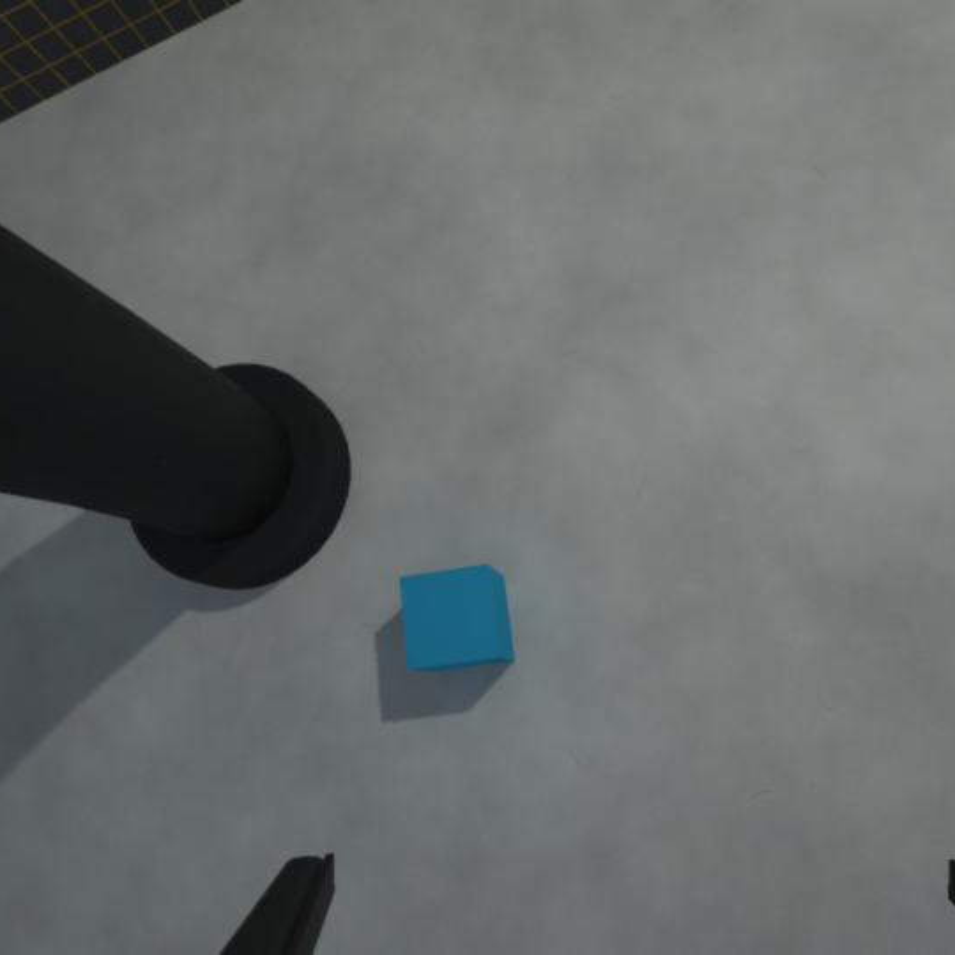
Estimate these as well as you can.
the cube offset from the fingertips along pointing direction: 149 millimetres
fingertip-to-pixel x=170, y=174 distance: 374 millimetres
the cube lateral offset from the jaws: Left 34 millimetres
